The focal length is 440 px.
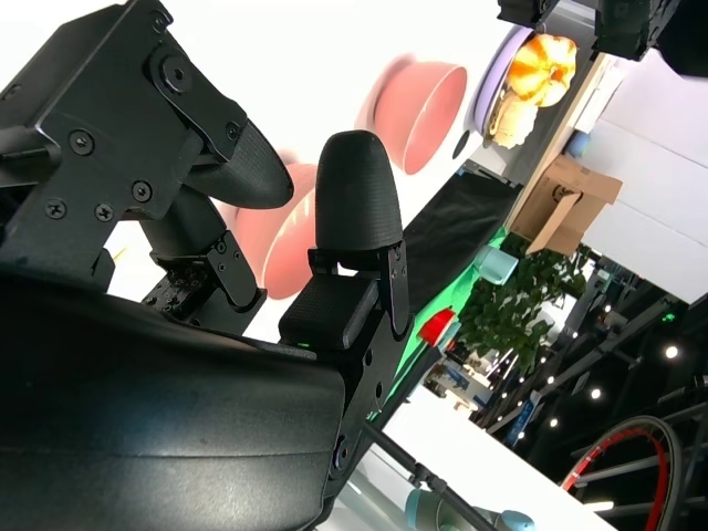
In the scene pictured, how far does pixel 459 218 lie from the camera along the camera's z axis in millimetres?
1069

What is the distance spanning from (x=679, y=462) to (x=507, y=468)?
1.661 m

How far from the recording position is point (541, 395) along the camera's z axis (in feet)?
16.318

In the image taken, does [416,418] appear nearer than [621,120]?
No

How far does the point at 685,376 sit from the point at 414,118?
172.08 inches

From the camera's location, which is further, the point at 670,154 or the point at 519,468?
the point at 519,468

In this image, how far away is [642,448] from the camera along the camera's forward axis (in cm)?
368.1

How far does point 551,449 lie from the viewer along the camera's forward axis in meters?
4.791

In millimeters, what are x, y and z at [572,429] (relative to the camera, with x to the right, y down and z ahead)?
(2324, 1741, 4670)

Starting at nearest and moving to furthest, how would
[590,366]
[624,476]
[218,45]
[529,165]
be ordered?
[218,45] < [529,165] < [624,476] < [590,366]

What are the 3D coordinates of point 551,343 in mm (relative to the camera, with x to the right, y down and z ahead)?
(2239, 863, 5008)

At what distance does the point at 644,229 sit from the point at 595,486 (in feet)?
9.053

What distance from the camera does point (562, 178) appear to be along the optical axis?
198.5 centimetres

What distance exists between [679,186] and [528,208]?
0.721m

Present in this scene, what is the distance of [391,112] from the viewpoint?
420mm

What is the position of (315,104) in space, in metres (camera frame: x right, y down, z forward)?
(-0.034, -0.135, 0.358)

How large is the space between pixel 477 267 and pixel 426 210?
7.49 inches

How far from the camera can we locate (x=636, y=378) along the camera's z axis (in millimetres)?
4104

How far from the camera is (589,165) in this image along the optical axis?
2.201m

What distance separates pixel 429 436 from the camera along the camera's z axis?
91.34 inches

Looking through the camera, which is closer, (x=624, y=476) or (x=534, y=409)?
(x=624, y=476)

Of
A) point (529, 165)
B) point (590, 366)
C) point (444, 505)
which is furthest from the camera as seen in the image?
point (590, 366)

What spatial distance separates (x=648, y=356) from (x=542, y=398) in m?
1.302
